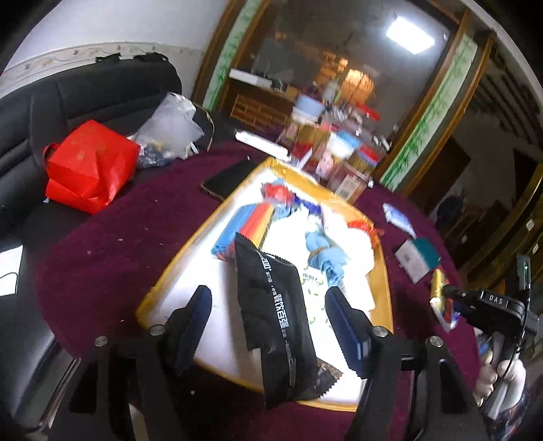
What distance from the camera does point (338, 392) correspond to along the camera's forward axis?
0.496 ft

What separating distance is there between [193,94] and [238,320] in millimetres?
1694

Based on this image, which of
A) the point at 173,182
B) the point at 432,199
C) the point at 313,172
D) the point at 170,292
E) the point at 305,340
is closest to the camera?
the point at 305,340

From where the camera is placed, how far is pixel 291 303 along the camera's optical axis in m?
0.141

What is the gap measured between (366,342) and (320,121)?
1.660 feet

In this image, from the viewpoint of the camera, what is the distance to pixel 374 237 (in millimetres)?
320

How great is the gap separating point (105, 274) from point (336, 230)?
0.289 metres

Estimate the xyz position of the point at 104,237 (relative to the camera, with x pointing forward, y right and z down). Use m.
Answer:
(0.166, -0.169, 0.004)

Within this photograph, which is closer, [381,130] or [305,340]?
[305,340]

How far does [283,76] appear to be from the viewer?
118.0 cm

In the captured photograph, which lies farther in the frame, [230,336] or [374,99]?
[374,99]

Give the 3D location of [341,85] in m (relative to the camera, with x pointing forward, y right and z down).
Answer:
(1.107, 0.509, -1.025)

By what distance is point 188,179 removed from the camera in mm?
285

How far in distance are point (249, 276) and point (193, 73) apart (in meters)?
1.716

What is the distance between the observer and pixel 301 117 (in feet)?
1.455

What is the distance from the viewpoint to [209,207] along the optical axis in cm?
26.7

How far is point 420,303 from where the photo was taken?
1.055 feet

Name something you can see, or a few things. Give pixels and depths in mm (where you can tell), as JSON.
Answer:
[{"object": "red bag", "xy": [87, 166]}, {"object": "phone", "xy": [227, 180], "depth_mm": 315}, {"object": "yellow-rimmed white tray", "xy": [159, 288], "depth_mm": 125}, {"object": "black pouch", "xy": [275, 304], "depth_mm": 139}]
